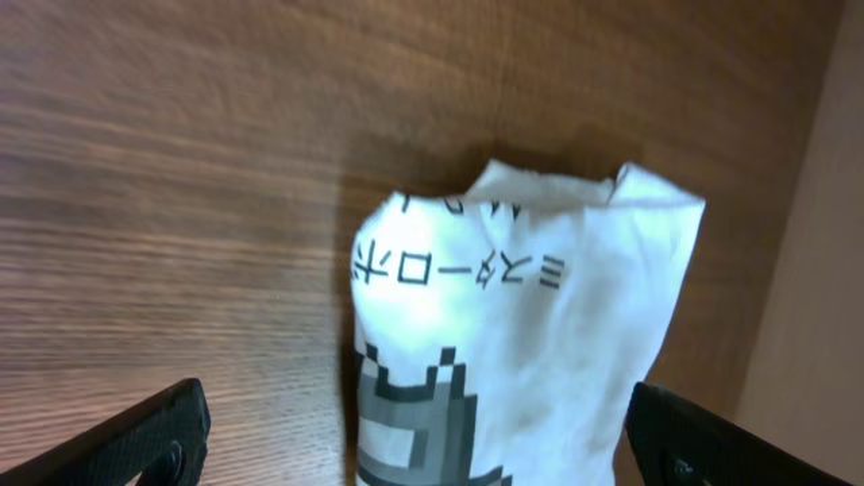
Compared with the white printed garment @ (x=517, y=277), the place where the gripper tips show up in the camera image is lower.
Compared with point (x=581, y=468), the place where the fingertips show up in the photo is higher.
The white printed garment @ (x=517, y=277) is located 89 millimeters from the end effector's fingertips.
